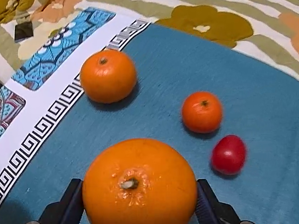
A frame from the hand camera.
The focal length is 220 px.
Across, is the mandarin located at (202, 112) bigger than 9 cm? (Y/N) N.
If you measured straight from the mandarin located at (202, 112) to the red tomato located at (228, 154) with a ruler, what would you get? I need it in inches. The real-world distance between the mandarin located at (202, 112) and the red tomato located at (228, 154) is approximately 1.7 in.
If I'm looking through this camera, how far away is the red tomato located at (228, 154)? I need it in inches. In this image, the depth of the red tomato located at (228, 154) is roughly 6.3 in.
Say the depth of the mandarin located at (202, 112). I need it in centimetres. The mandarin located at (202, 112) is at a depth of 17.8 cm.
